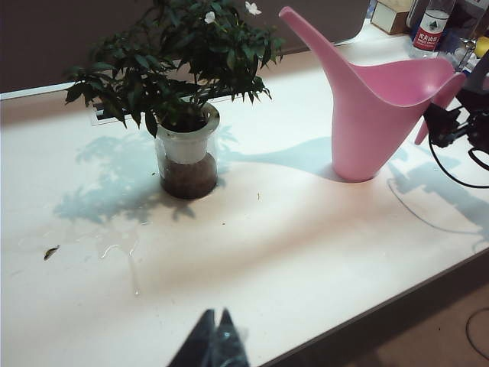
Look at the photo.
(1) Along the approach direction, how far must the gripper still advance to reach the potted plant?
Solution: Around 37.8 cm
